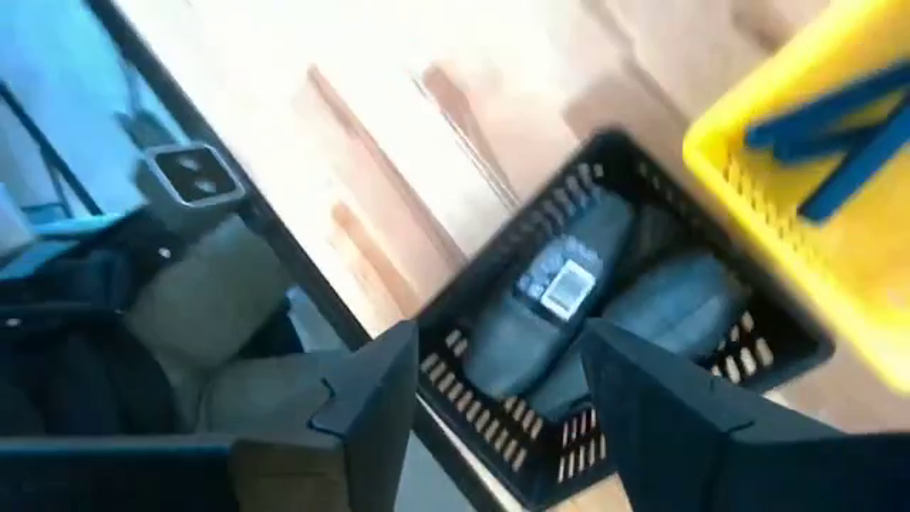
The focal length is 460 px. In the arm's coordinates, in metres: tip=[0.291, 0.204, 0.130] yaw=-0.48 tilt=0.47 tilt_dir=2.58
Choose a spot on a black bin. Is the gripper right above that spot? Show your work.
Black bin: at (545, 457)
Where the gripper would land: (595, 233)
Offset right in the picture ≈ -0.014 m
Offset up in the picture ≈ -0.123 m
Picture right, in the arm's axes = (cos(yaw), sin(yaw)) = (cos(-0.48), sin(-0.48)) = (0.887, -0.462)
Picture up, in the arm's axes = (-sin(yaw), cos(yaw)) = (0.462, 0.887)
Move = offset right × picture right + offset up × picture up = -0.014 × (0.887, -0.462) + (-0.123) × (0.462, 0.887) = (-0.069, -0.103) m
New position = tip + move = (0.291, 0.204) + (-0.069, -0.103) = (0.222, 0.101) m
Length of the move = √((-0.069)² + (-0.103)²) = 0.124 m
Lined up (within 0.02 m)? 0.124 ≥ 0.02, so no
